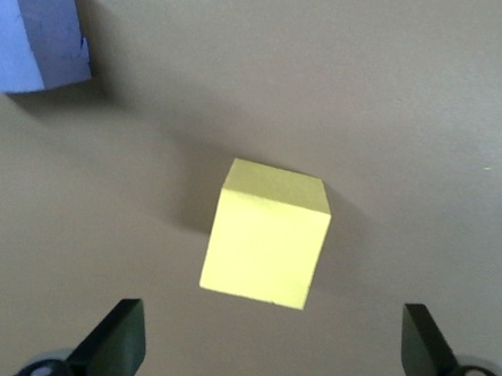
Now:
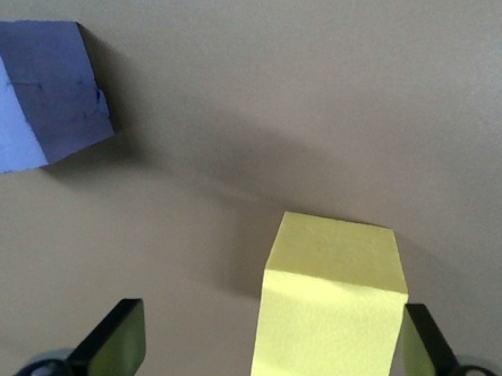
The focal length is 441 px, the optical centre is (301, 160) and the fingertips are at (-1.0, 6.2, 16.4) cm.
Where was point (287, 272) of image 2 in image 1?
[239, 192]
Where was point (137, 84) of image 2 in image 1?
[117, 37]
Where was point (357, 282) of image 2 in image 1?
[293, 204]
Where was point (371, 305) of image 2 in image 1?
[303, 221]
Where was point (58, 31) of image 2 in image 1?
out of view
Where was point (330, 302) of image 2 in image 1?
[271, 218]
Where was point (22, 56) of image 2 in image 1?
out of view
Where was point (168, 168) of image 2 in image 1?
[135, 113]
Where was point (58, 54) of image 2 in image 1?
[54, 0]
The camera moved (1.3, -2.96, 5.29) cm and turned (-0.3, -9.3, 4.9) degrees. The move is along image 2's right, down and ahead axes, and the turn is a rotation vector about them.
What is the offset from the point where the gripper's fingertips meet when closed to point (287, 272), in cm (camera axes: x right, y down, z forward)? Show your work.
Match in image 1: (239, 192)
Lens distortion: small
Corrected for the turn = (239, 192) rotated by (0.3, 9.3, -4.9) degrees = (314, 191)
Shift in y = 191 − 272 = -81 px
Pixels from centre = 191 − 160 = 31 px
Depth = (focal length × move down − pixels from centre × move ahead) ÷ shift = (441 × (-2.96) − 31 × 5.29) ÷ (-81) = (-1305.36 − 163.99) ÷ (-81) = -1469.35 ÷ (-81) = 18.1 cm
Right of the camera = (x − centre x) × depth ÷ focal length = (287 − 301) × 18.1 ÷ 441 = -0.6 cm
Down from the camera = (y − centre y) × depth ÷ focal length = (272 − 160) × 18.1 ÷ 441 = 4.6 cm
From the fingertips = (right, down, depth) − fingertips = (-0.6, 4.6, 18.1) − (-1.0, 6.2, 16.4) = (0.4, -1.6, 1.7) cm
Between the fingers? no
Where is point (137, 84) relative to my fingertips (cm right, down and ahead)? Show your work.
Match in image 1: (117, 37)
Lens distortion: small
Corrected for the turn = (117, 37) rotated by (0.3, 9.3, -4.9) degrees = (187, 54)
Shift in x = 187 − 137 = 50 px
Pixels from centre = 187 − 301 = -114 px
Depth = (focal length × move right − pixels from centre × move ahead) ÷ shift = (441 × 1.3 − (-114) × 5.29) ÷ 50 = (573.3 − (-603.06)) ÷ 50 = 1176.36 ÷ 50 = 23.5 cm
Right of the camera = (x − centre x) × depth ÷ focal length = (137 − 301) × 23.5 ÷ 441 = -8.7 cm
Down from the camera = (y − centre y) × depth ÷ focal length = (84 − 160) × 23.5 ÷ 441 = -4.0 cm
From the fingertips = (right, down, depth) − fingertips = (-8.7, -4.0, 23.5) − (-1.0, 6.2, 16.4) = (-7.7, -10.2, 7.1) cm
Between the fingers? no
